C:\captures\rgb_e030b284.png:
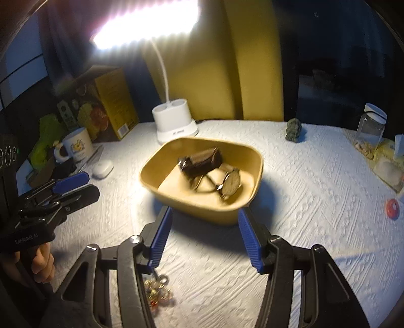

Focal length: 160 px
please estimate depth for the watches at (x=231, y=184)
21.0 centimetres.
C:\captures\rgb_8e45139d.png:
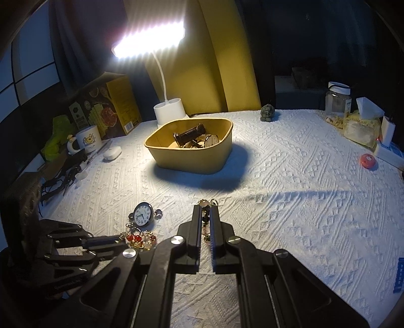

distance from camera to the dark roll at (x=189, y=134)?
29.4 centimetres.
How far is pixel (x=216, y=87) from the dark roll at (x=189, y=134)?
25.7 centimetres.
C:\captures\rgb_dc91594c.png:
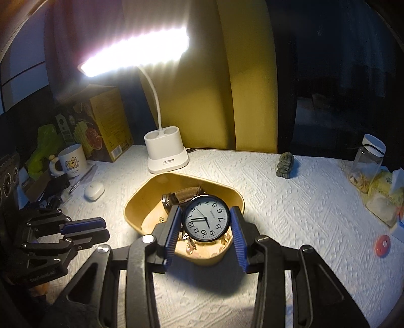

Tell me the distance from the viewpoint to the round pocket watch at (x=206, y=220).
11.6 centimetres.
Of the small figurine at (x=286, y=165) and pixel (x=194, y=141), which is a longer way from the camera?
Pixel (x=194, y=141).
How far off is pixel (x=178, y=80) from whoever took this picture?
31.7 centimetres.
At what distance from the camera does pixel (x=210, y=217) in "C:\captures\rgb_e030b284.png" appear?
17.6 centimetres.
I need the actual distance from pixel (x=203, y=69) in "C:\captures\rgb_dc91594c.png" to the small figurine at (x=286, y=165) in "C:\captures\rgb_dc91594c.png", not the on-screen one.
27.1 centimetres.
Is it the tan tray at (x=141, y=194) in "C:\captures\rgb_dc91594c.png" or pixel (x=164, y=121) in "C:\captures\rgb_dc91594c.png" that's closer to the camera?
The tan tray at (x=141, y=194) in "C:\captures\rgb_dc91594c.png".
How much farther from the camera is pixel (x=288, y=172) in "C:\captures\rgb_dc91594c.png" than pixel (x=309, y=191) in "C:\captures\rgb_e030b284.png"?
8.6 centimetres.
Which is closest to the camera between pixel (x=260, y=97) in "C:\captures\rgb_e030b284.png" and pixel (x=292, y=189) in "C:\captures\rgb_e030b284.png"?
Pixel (x=292, y=189) in "C:\captures\rgb_e030b284.png".
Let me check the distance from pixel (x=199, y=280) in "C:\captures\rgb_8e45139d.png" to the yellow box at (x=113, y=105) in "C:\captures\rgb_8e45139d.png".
54.3 centimetres.
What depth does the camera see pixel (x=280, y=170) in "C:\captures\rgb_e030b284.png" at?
24.3 centimetres.
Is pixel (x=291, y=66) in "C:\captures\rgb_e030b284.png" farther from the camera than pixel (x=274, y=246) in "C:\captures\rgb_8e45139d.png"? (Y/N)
Y.
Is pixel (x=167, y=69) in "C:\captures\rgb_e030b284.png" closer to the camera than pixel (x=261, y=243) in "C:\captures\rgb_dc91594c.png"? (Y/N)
N.
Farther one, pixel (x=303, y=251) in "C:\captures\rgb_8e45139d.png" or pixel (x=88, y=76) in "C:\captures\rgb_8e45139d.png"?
Pixel (x=88, y=76) in "C:\captures\rgb_8e45139d.png".
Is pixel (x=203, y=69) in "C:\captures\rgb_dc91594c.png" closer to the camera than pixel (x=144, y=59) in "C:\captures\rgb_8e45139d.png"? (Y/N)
Y.
